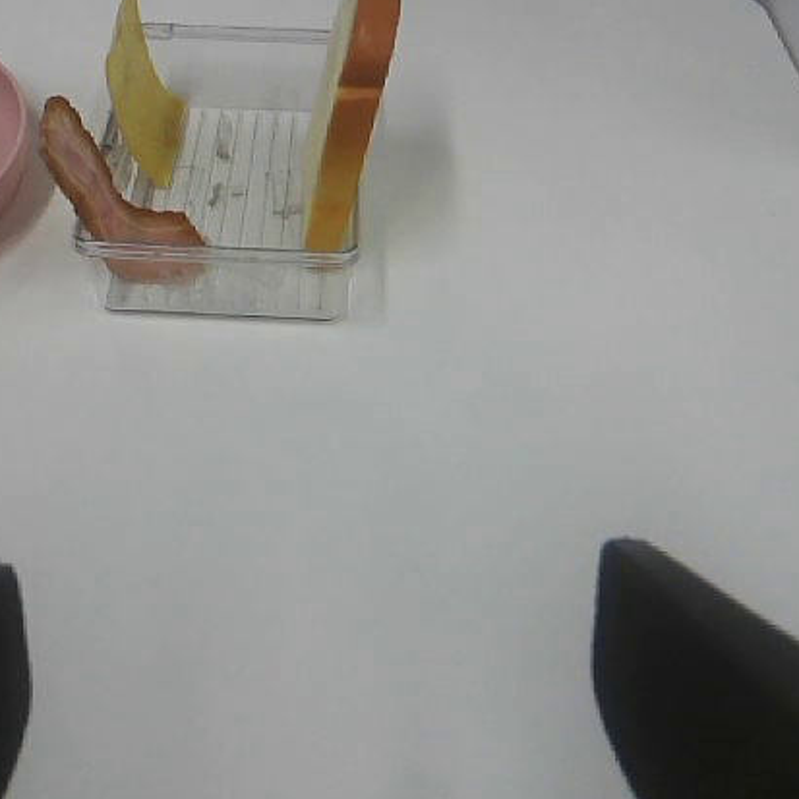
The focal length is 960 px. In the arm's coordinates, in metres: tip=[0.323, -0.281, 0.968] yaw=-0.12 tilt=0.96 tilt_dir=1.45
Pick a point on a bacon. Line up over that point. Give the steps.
Bacon: at (78, 169)
Where the gripper would land: below the picture
Gap right in the picture ≈ -0.091 m
Gap up in the picture ≈ 0.279 m
Picture right, in the arm's axes = (cos(yaw), sin(yaw)) = (cos(-0.12), sin(-0.12)) = (0.993, -0.120)
Picture up, in the arm's axes = (-sin(yaw), cos(yaw)) = (0.120, 0.993)
Move = gap right * picture right + gap up * picture up = -0.091 * (0.993, -0.120) + 0.279 * (0.120, 0.993) = (-0.057, 0.288) m
New position = tip + move = (0.323, -0.281) + (-0.057, 0.288) = (0.266, 0.007) m
Distance to move = sqrt((-0.057)^2 + 0.288^2) = 0.294 m
Lined up to begin with (within 0.02 m)? 0.294 >= 0.02, so no
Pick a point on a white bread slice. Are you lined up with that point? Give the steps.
White bread slice: at (366, 24)
Where the gripper would land: below the picture
Gap right in the picture ≈ 0.035 m
Gap up in the picture ≈ 0.307 m
Picture right, in the arm's axes = (cos(yaw), sin(yaw)) = (cos(-0.12), sin(-0.12)) = (0.993, -0.120)
Picture up, in the arm's axes = (-sin(yaw), cos(yaw)) = (0.120, 0.993)
Move = gap right * picture right + gap up * picture up = 0.035 * (0.993, -0.120) + 0.307 * (0.120, 0.993) = (0.072, 0.301) m
New position = tip + move = (0.323, -0.281) + (0.072, 0.301) = (0.395, 0.020) m
Distance to move = sqrt(0.072^2 + 0.301^2) = 0.309 m
Lined up (within 0.02 m)? 0.309 >= 0.02, so no
